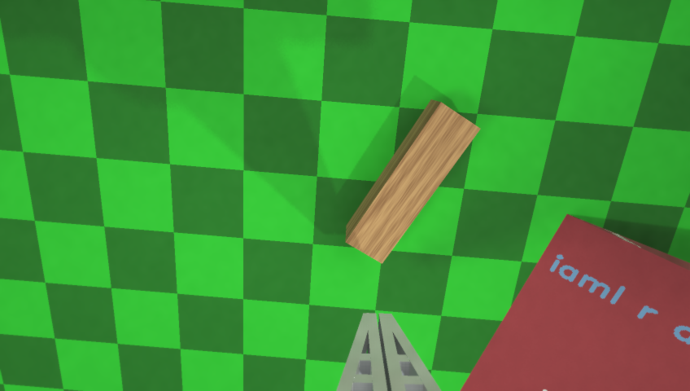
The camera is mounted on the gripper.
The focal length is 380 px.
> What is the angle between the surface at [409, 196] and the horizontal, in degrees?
0°
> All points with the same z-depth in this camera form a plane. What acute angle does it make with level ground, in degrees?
17°
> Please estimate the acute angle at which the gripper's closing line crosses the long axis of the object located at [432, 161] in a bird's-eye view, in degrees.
59°
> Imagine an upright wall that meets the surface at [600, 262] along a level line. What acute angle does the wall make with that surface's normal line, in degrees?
31°
